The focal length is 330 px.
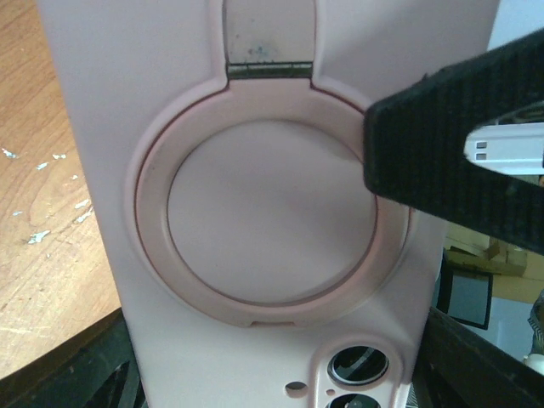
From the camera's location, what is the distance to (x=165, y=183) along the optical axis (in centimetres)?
6.4

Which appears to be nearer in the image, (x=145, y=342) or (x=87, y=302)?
(x=145, y=342)

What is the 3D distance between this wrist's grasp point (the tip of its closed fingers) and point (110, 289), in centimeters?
20.8

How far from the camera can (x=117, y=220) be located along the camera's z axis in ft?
0.222

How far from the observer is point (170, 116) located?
59mm

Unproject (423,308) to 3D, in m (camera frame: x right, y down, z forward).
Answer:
(0.034, 0.023, 0.073)

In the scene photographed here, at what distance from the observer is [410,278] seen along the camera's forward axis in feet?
0.231

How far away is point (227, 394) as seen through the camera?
0.087 meters

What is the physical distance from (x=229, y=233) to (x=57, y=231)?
0.680ft

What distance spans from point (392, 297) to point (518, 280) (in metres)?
3.867

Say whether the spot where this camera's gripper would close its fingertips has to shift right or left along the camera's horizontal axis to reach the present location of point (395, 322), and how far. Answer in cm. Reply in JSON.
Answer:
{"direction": "right", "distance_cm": 2.7}

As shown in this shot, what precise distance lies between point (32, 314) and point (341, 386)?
221 millimetres

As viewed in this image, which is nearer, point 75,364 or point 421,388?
point 75,364

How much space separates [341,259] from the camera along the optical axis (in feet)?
0.228

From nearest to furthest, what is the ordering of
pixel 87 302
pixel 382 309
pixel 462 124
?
1. pixel 462 124
2. pixel 382 309
3. pixel 87 302

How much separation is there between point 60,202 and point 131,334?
18.0cm

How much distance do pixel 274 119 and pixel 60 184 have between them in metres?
0.218

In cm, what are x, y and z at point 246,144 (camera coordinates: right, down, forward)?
(-0.4, -1.1, 6.2)

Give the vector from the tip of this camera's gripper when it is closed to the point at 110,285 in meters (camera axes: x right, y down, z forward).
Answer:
(-0.125, 0.028, 0.162)

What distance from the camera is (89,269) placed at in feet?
0.800

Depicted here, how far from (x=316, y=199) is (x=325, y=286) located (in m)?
0.020

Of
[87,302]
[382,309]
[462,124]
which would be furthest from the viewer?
[87,302]

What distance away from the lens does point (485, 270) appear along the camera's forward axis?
311.5 centimetres

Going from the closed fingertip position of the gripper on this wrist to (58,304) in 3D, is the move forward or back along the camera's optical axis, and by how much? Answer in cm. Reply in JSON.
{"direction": "forward", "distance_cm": 13.3}

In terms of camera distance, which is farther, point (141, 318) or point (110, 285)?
point (110, 285)

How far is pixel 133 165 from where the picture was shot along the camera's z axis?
6.3 centimetres

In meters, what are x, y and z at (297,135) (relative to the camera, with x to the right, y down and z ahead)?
(0.005, -0.013, 0.061)
